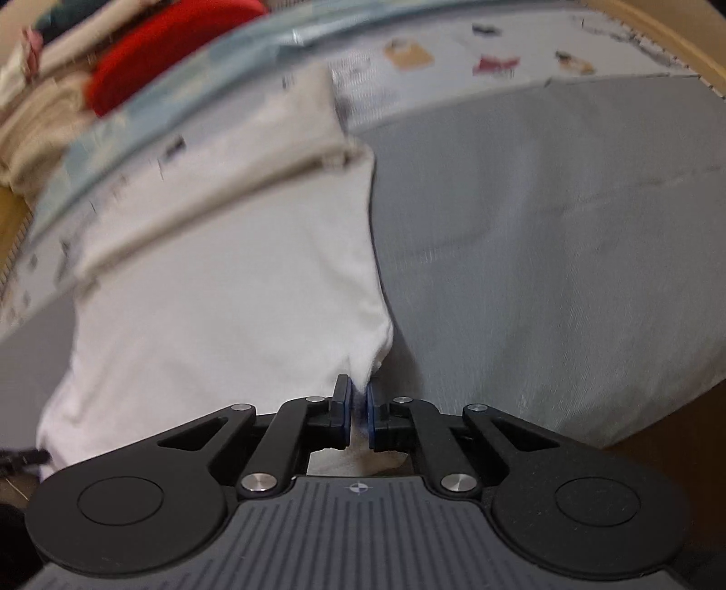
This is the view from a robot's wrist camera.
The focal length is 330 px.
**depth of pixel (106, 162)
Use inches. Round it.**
Looks like 26 in.

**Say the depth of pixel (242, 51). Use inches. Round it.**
Around 24 in.

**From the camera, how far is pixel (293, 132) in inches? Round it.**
It's 14 in away.

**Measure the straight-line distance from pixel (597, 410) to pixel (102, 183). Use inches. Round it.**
Estimated: 39 in.

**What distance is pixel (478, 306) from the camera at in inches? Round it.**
9 in.

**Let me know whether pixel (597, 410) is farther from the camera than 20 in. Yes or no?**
No

